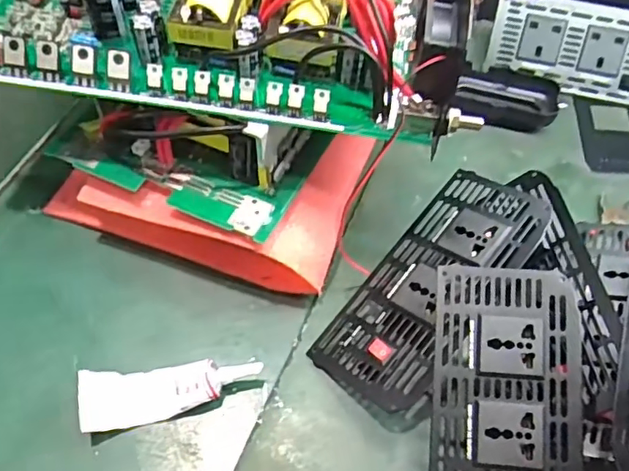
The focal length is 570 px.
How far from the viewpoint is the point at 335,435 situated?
37.2 cm

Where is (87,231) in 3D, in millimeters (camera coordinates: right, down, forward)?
(-182, -2, 470)

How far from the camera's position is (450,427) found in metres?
0.34

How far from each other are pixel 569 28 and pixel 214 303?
16.80 inches

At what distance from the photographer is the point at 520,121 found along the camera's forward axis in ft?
1.74

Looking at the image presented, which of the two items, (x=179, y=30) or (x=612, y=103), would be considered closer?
(x=179, y=30)

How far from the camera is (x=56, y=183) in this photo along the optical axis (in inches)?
19.59

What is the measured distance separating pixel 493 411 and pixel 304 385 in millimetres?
130

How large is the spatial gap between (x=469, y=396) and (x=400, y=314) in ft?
0.25

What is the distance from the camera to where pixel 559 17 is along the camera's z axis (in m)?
0.56

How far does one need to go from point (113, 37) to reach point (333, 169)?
18.0 cm

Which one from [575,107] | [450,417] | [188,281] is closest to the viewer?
[450,417]

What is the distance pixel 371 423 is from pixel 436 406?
0.168 ft

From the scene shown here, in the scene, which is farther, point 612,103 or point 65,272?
point 612,103

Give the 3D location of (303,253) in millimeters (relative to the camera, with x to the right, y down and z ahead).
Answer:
(-8, 14, 415)

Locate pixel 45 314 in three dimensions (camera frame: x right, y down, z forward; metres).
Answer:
(-0.199, 0.059, 0.427)

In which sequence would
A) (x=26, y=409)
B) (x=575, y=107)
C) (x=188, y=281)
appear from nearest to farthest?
(x=26, y=409), (x=188, y=281), (x=575, y=107)

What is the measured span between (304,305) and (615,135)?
0.34 m

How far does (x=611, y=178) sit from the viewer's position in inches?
19.74

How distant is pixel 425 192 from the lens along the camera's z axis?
49.0cm

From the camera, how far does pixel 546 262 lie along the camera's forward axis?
0.40m

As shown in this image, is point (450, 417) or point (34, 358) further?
point (34, 358)

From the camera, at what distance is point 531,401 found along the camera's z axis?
1.121 ft
